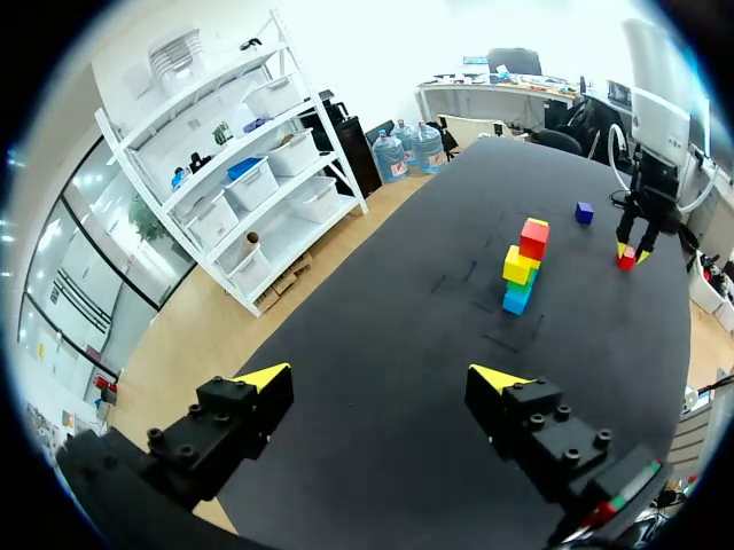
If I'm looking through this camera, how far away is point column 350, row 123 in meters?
Approx. 1.51m
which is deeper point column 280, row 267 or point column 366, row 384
Point column 280, row 267
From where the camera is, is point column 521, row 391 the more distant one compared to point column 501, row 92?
No
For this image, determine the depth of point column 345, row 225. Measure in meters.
Approx. 1.76m
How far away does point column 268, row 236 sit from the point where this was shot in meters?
Approx. 1.71m
